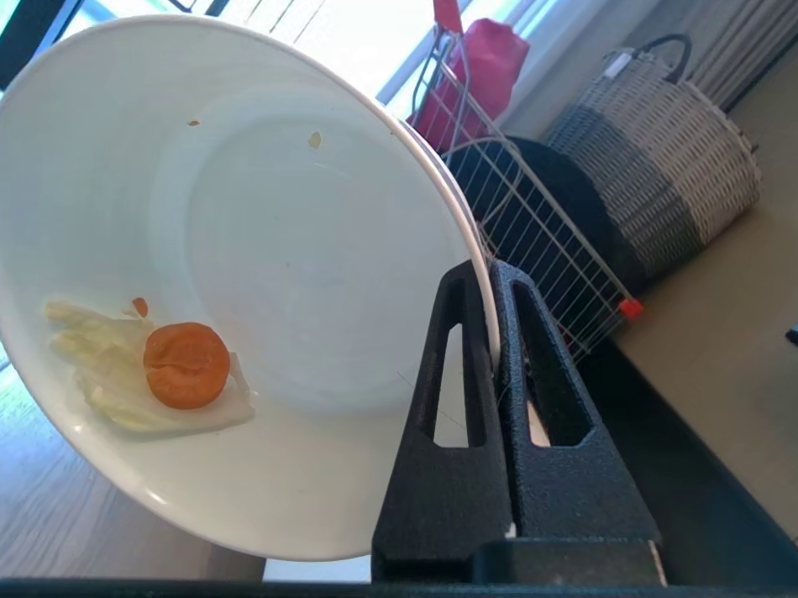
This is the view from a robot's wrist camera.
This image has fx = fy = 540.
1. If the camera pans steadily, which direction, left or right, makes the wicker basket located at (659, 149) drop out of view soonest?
left
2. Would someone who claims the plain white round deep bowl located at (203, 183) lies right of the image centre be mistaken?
yes
